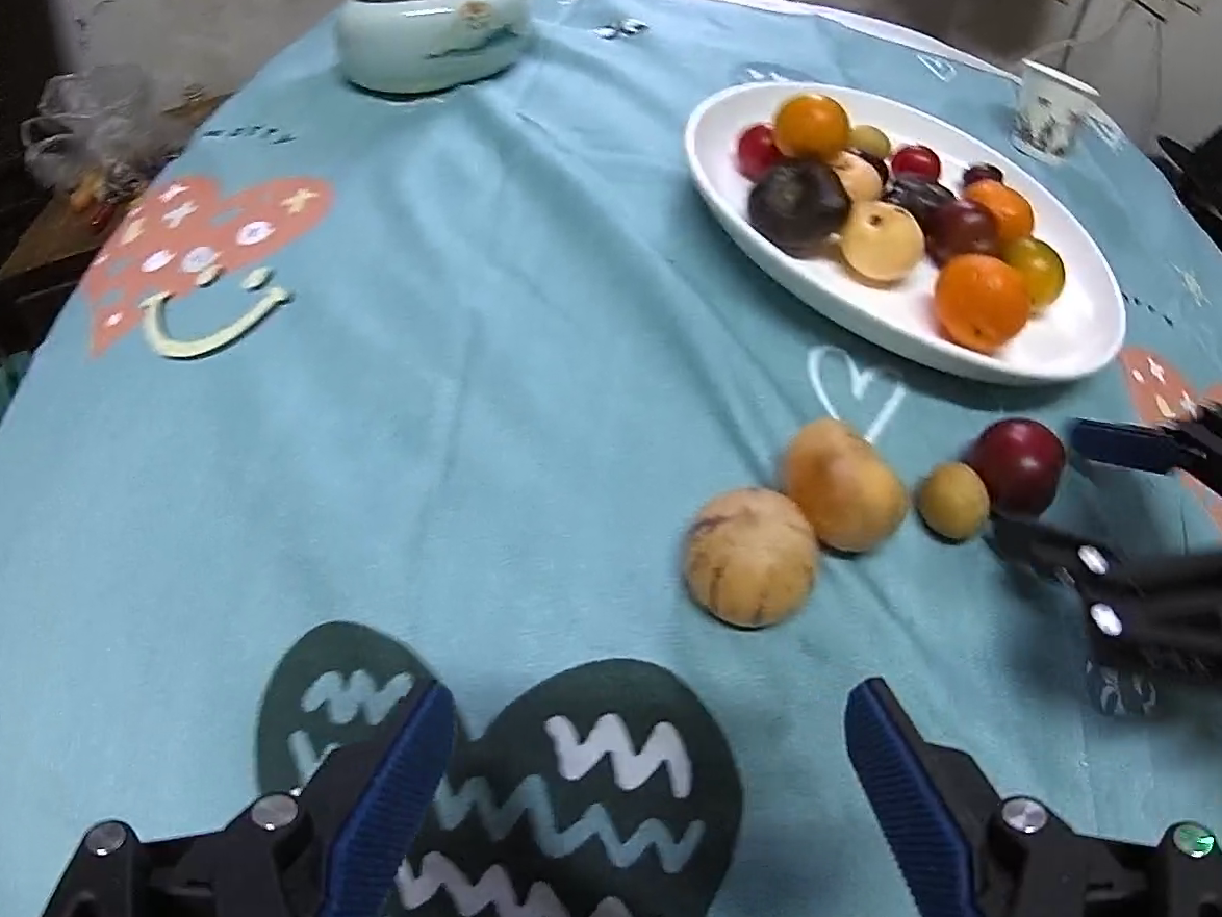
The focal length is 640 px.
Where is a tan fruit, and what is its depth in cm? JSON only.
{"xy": [748, 557], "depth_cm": 17.6}
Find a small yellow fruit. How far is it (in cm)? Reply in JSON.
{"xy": [950, 497], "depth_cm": 20.8}
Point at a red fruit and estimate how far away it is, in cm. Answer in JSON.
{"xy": [1020, 459], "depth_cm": 20.7}
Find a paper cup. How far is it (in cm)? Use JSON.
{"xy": [1054, 101], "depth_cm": 36.1}
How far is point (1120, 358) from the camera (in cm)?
29.2
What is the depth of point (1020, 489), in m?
0.208
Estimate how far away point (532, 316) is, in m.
0.241
